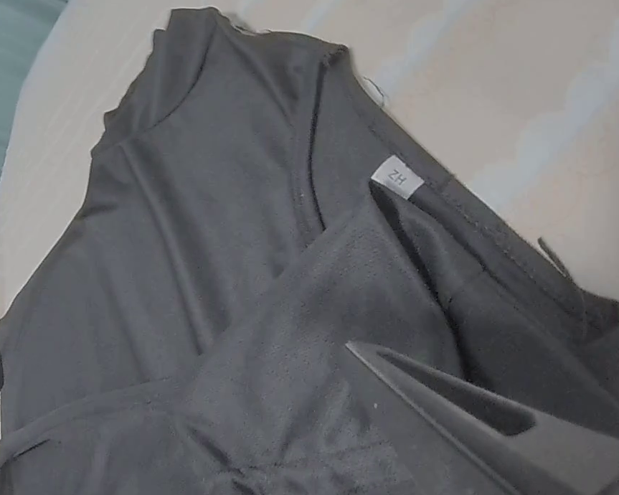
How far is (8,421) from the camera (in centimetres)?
35.5

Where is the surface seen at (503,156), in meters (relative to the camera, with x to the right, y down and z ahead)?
(0.080, -0.032, 0.150)

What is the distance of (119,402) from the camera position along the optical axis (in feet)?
0.78

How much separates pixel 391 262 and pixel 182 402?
138mm

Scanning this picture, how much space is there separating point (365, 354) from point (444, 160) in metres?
0.10

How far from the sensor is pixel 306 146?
0.20m

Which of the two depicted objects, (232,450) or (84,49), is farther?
(84,49)

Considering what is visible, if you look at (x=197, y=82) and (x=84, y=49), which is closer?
(x=197, y=82)

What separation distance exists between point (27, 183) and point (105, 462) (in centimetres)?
60.1

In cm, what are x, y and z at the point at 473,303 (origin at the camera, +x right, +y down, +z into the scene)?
(6.1, 2.1, 14.2)

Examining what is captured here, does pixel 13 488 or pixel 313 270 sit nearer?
pixel 313 270

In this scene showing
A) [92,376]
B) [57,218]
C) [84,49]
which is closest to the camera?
[92,376]

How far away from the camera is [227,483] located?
17.6 centimetres

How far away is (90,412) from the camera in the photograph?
25.6 centimetres

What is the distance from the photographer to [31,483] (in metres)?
0.29

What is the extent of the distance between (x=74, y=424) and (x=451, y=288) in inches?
11.93

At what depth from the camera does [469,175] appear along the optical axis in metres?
0.16

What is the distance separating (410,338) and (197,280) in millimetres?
134

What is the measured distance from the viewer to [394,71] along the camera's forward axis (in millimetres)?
183

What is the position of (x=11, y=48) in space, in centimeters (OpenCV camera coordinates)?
(-132.1, -90.4, 115.9)

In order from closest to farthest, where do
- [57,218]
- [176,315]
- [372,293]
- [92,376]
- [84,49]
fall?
[372,293], [176,315], [92,376], [57,218], [84,49]

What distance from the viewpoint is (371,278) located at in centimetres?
16.2

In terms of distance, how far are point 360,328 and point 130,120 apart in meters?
0.29
